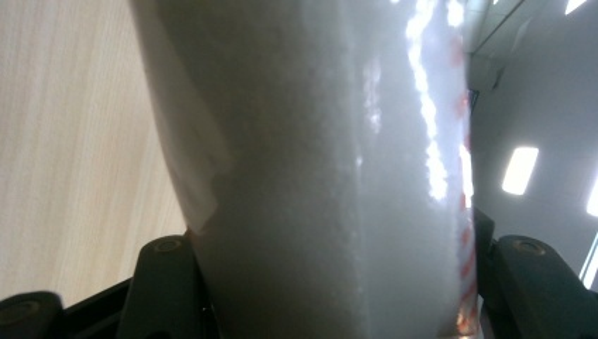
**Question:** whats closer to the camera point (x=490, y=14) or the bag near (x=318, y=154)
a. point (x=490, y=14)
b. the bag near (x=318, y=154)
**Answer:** b.

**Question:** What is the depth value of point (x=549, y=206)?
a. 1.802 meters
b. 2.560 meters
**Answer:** a.

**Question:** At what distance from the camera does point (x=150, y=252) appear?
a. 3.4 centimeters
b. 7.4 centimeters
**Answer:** b.

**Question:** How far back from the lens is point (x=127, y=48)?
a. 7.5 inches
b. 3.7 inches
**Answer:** a.

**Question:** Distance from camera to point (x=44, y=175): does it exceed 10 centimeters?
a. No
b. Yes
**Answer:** b.

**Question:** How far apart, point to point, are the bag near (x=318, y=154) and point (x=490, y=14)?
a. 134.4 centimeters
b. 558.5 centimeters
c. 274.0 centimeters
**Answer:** c.

